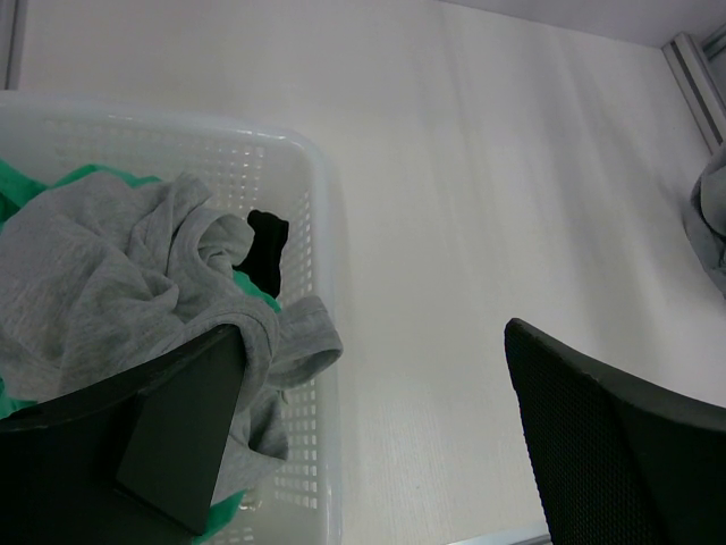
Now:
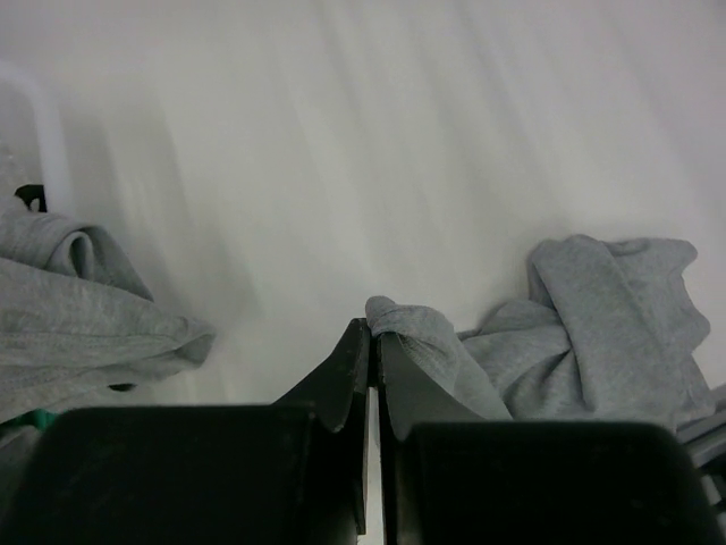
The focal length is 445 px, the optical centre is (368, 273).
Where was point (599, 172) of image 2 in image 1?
[631, 295]
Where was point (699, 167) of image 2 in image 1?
[699, 309]
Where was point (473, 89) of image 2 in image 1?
[552, 213]
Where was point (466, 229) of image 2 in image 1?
[536, 315]
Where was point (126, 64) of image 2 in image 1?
[319, 134]
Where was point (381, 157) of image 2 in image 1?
[485, 247]
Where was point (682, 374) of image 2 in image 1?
hidden
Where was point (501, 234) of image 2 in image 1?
[560, 325]
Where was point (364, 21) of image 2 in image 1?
[484, 144]
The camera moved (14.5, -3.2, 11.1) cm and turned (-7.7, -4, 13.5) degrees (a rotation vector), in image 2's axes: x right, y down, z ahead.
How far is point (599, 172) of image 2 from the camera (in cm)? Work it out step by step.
Match in image 1: (631, 295)
Lens distortion: small
With the camera's turn undone = (631, 295) rotated by (7.7, 4, -13.5) degrees = (669, 166)
Shift in x = 669 − 599 = 70 px
Pixels from centre = 669 − 368 = 301 px
Depth = (focal length × move right − pixels from centre × move ahead) / shift = (445 × 14.5 − 301 × 11.1) / 70 = (6452.5 − 3341.1) / 70 = 3111.4 / 70 = 44.4 cm
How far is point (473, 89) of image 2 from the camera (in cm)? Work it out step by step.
Match in image 1: (552, 213)
Lens distortion: small
With the camera's turn undone = (552, 213) rotated by (7.7, 4, -13.5) degrees = (569, 100)
Shift in x = 569 − 473 = 96 px
Pixels from centre = 569 − 368 = 201 px
Depth = (focal length × move right − pixels from centre × move ahead) / shift = (445 × 14.5 − 201 × 11.1) / 96 = (6452.5 − 2231.1) / 96 = 4221.4 / 96 = 44.0 cm
